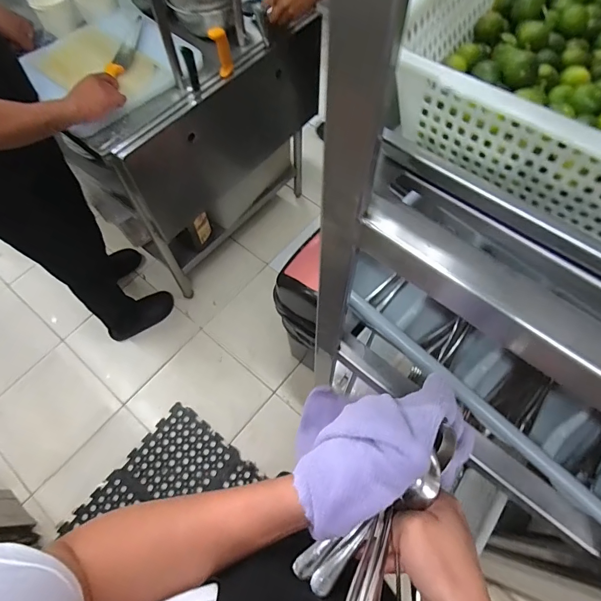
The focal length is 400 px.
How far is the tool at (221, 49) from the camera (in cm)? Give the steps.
Edges: (214, 26), (229, 76)
Real size parallel to the image plane: about 12.9 cm
Apparent size = sqrt((229 - 214)^2 + (76 - 26)^2) = 52 px
Depth = focal length * real size / apparent size = 400 * 12.9 / 52 = 99.2 cm
